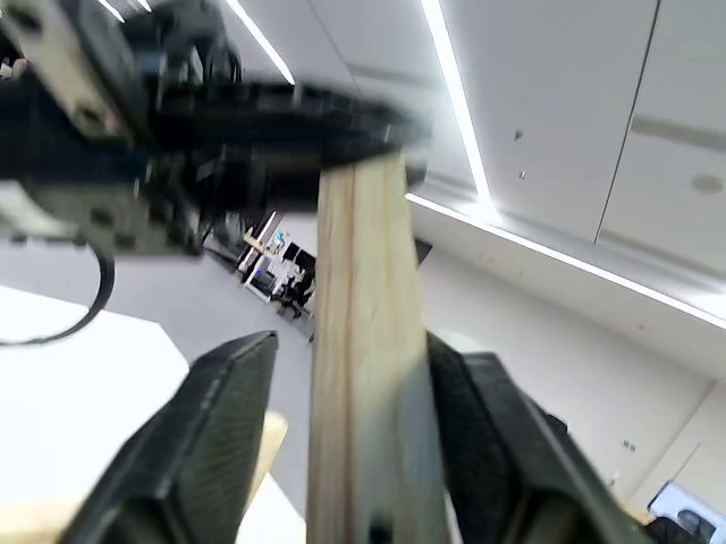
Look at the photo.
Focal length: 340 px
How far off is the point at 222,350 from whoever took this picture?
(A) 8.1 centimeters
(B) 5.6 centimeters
(A)
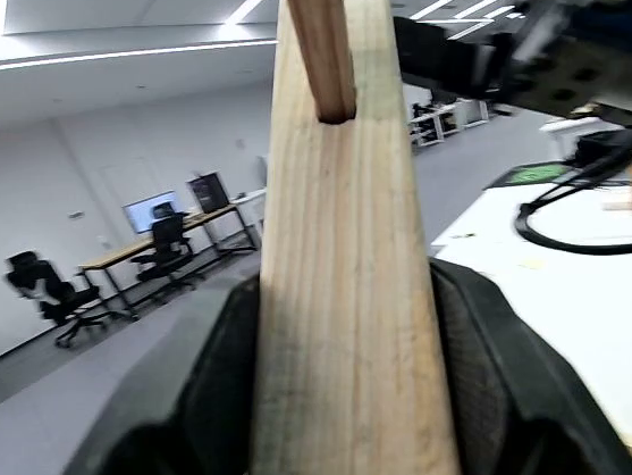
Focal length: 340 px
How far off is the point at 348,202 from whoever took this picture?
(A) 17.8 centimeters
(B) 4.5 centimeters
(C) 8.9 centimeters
(C)
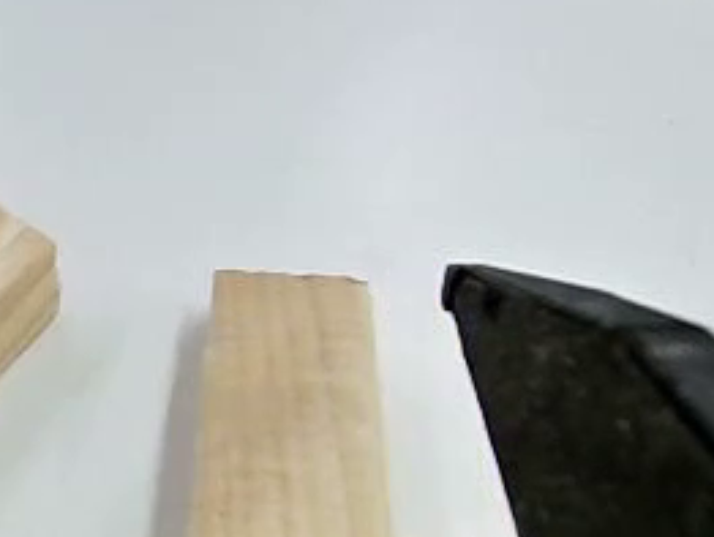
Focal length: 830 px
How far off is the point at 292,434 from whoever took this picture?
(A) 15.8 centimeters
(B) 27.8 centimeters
(A)
